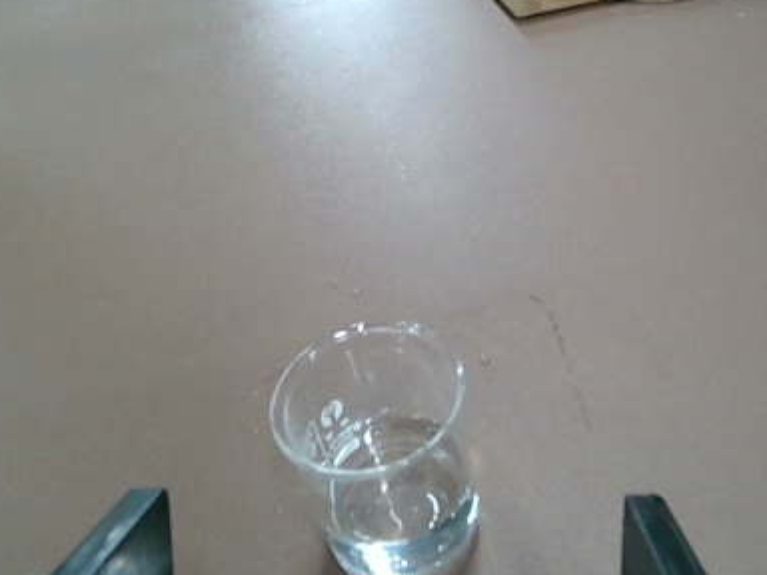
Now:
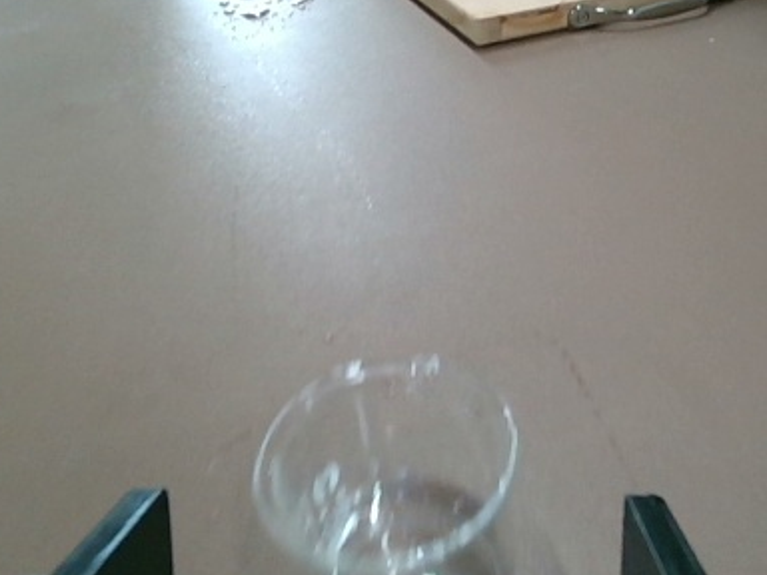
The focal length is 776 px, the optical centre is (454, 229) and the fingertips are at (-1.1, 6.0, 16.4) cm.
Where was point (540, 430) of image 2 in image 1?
[521, 381]
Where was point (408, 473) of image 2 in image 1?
[398, 407]
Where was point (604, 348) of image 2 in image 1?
[585, 311]
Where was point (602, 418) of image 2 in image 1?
[571, 371]
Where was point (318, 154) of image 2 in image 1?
[362, 124]
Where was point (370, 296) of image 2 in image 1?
[393, 257]
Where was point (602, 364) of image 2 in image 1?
[580, 325]
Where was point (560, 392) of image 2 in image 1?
[538, 348]
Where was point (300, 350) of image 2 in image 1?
[332, 302]
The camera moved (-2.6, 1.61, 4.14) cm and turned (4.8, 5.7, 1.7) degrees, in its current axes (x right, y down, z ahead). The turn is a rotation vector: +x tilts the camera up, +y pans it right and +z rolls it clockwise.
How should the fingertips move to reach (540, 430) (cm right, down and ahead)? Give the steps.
Match in image 1: (521, 381)
Lens distortion: small
Without the rotation = (521, 381) rotated by (-4.8, -5.7, -1.7) degrees = (450, 448)
Disparity in x = 450 − 540 = -90 px
Pixels from centre = 450 − 454 = -4 px
Depth = (focal length × move right − pixels from centre × move ahead) ÷ disparity = (776 × (-2.6) − (-4) × 4.14) ÷ (-90) = (-2017.6 − (-16.56)) ÷ (-90) = -2001.04 ÷ (-90) = 22.2 cm
Right of the camera = (x − centre x) × depth ÷ focal length = (540 − 454) × 22.2 ÷ 776 = 2.5 cm
Down from the camera = (y − centre y) × depth ÷ focal length = (430 − 229) × 22.2 ÷ 776 = 5.8 cm
Offset = (right, down, depth) − fingertips = (2.5, 5.8, 22.2) − (-1.1, 6.0, 16.4) = (3.6, -0.2, 5.8) cm
Between the fingers? no
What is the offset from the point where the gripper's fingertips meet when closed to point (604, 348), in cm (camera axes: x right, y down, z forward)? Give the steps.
Match in image 1: (585, 311)
Lens distortion: small
Without the rotation = (585, 311) rotated by (-4.8, -5.7, -1.7) degrees = (511, 373)
Disparity in x = 511 − 604 = -93 px
Pixels from centre = 511 − 454 = 57 px
Depth = (focal length × move right − pixels from centre × move ahead) ÷ disparity = (776 × (-2.6) − 57 × 4.14) ÷ (-93) = (-2017.6 − 235.98) ÷ (-93) = -2253.58 ÷ (-93) = 24.2 cm
Right of the camera = (x − centre x) × depth ÷ focal length = (604 − 454) × 24.2 ÷ 776 = 4.7 cm
Down from the camera = (y − centre y) × depth ÷ focal length = (348 − 229) × 24.2 ÷ 776 = 3.7 cm
Offset = (right, down, depth) − fingertips = (4.7, 3.7, 24.2) − (-1.1, 6.0, 16.4) = (5.8, -2.3, 7.8) cm
Between the fingers? no
